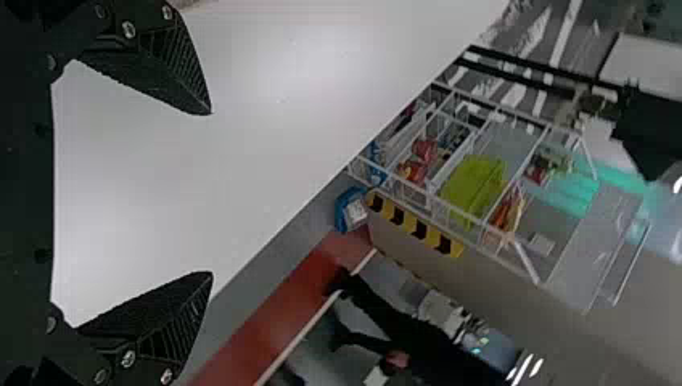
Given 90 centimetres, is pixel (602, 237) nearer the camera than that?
No
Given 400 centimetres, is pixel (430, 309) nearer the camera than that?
No
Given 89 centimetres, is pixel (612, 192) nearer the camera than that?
No
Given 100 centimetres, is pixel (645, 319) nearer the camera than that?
No
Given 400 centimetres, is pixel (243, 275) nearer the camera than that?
Yes
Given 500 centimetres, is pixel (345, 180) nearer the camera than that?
Yes
